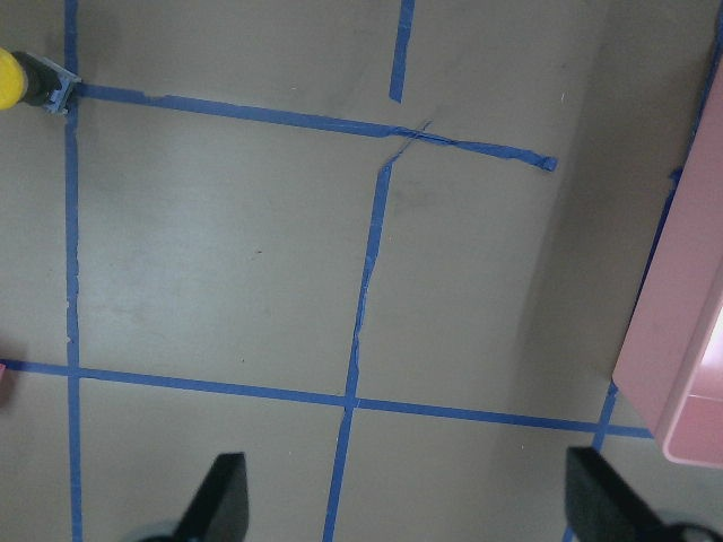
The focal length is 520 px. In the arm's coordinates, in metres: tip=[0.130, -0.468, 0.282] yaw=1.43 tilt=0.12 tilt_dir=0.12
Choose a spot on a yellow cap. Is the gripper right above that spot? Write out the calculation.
Yellow cap: at (11, 70)
Where the gripper would land: (369, 267)
Error right in the picture ≈ -0.220 m
Error up in the picture ≈ 0.149 m
Picture right, in the arm's axes = (cos(yaw), sin(yaw)) = (cos(1.43), sin(1.43)) = (0.140, 0.990)
Picture up, in the arm's axes = (-sin(yaw), cos(yaw)) = (-0.990, 0.140)
Move = error right · picture right + error up · picture up = -0.220 · (0.140, 0.990) + 0.149 · (-0.990, 0.140) = (-0.178, -0.197) m
New position = tip + move = (0.130, -0.468) + (-0.178, -0.197) = (-0.048, -0.665) m
Distance to move = √((-0.178)² + (-0.197)²) = 0.266 m
Lined up (within 0.02 m)? 0.266 ≥ 0.02, so no
